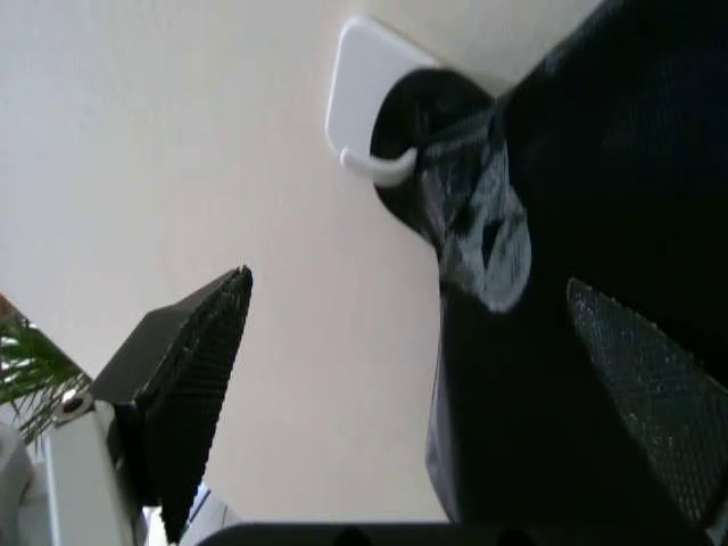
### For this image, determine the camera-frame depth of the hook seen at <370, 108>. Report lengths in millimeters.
166 millimeters

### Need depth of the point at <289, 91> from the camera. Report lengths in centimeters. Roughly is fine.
18 centimeters

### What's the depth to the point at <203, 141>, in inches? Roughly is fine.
9 inches

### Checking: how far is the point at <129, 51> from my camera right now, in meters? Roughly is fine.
0.22 meters

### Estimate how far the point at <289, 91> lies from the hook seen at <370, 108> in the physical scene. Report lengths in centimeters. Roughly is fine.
4 centimeters

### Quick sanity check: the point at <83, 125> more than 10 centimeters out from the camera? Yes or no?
yes

